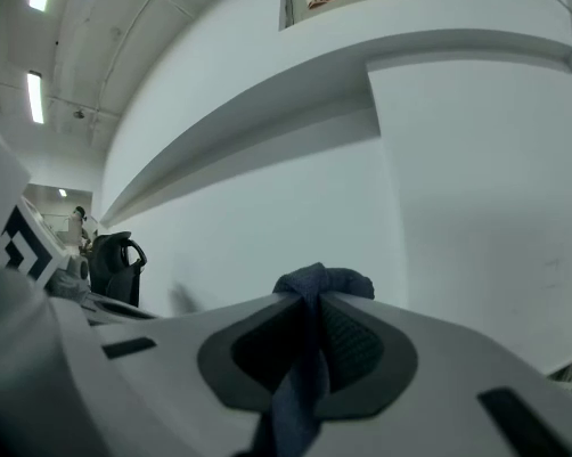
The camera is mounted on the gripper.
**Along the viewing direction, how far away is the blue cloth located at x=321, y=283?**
around 110 mm

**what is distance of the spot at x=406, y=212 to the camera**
around 245 mm

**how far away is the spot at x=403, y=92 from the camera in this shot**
around 223 mm

